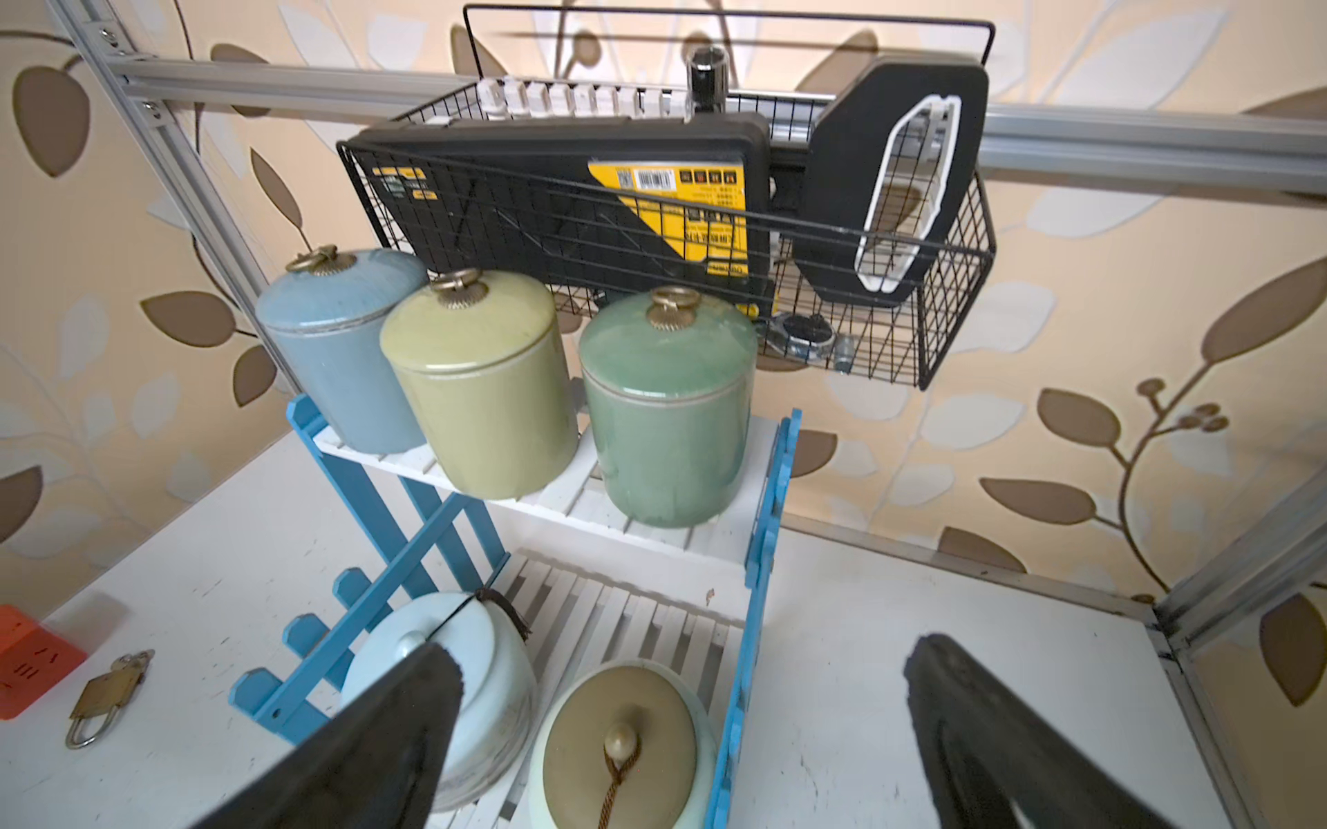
Would you mind estimating how wide the sage green canister is?
(A) 72 millimeters
(B) 44 millimeters
Answer:
A
How long is the sage green canister in actual size?
(A) 194 millimeters
(B) 109 millimeters
Answer:
B
Need depth of the sage green canister from the camera.
(A) 187 millimeters
(B) 60 millimeters
(C) 106 millimeters
Answer:
A
